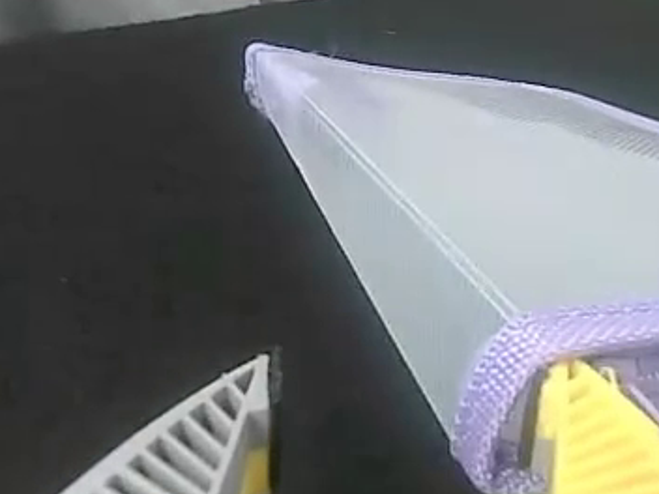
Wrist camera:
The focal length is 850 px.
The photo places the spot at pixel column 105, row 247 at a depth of 0.314 m.
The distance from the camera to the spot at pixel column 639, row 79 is 0.361 m.
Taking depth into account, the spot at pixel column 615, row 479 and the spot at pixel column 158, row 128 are 0.297 m apart.
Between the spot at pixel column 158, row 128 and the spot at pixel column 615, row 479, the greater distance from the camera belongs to the spot at pixel column 158, row 128.
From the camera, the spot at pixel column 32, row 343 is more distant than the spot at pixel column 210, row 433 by 0.167 m.
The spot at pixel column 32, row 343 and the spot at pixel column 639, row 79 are 0.264 m apart.
